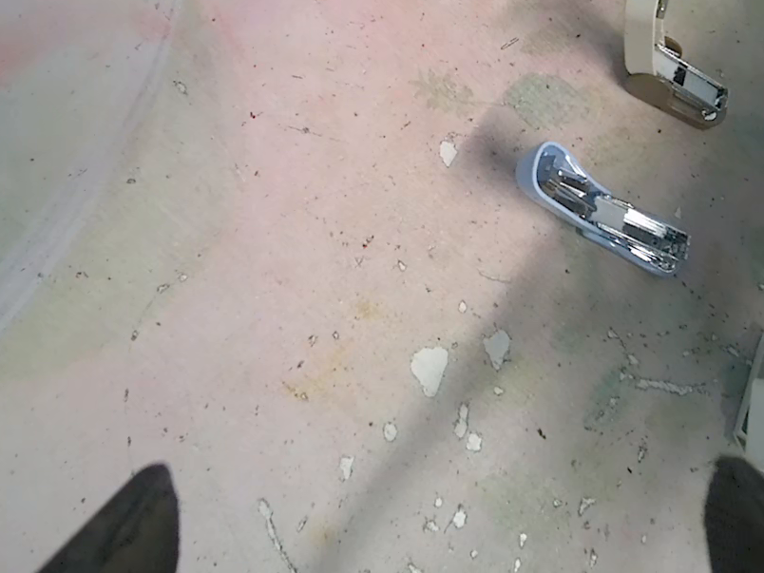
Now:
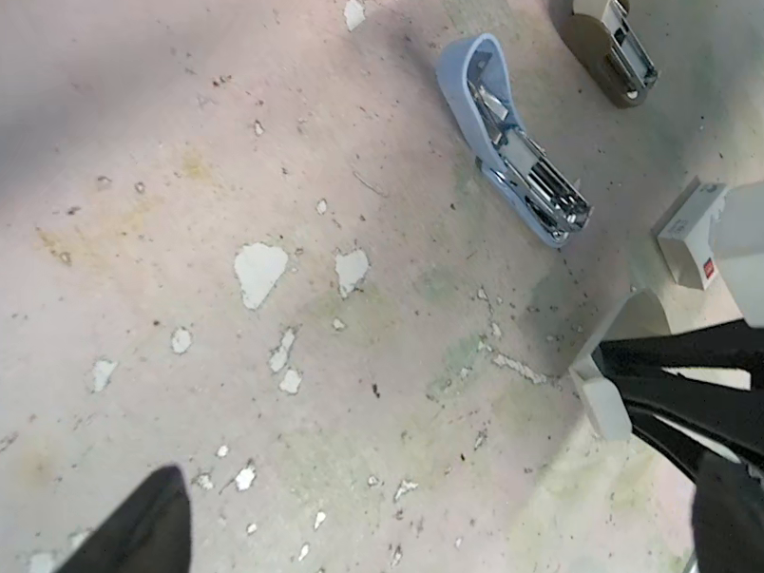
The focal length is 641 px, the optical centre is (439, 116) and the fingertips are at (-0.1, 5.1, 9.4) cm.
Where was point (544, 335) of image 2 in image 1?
[679, 352]
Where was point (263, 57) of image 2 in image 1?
[391, 213]
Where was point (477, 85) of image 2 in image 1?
[550, 183]
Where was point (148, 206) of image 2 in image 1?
[344, 346]
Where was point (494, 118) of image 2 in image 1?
[574, 199]
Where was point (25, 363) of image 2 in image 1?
[299, 471]
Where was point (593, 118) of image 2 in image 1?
[680, 149]
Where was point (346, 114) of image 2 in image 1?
[462, 231]
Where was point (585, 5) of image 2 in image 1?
[635, 66]
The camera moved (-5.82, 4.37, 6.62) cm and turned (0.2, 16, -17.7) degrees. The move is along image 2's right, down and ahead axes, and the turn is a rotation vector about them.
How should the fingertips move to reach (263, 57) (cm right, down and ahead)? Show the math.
Same point in image 1: (391, 213)
Lens distortion: small, but non-square pixels can throw off triangulation
Depth by eye ~ 23.5 cm
Right of the camera ~ -6.4 cm
Down from the camera ~ -2.0 cm
From the fingertips = (right, down, depth) - fingertips = (-6.4, -2.0, 23.5) - (-0.1, 5.1, 9.4) = (-6.3, -7.1, 14.1) cm
Between the fingers? no
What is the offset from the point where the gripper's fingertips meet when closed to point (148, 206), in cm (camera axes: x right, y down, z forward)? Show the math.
Same point in image 1: (344, 346)
Lens distortion: small, but non-square pixels can throw off triangulation
Depth by eye ~ 20.6 cm
Right of the camera ~ -9.3 cm
Down from the camera ~ 2.7 cm
From the fingertips = (right, down, depth) - fingertips = (-9.3, 2.7, 20.6) - (-0.1, 5.1, 9.4) = (-9.2, -2.4, 11.2) cm
Between the fingers? no
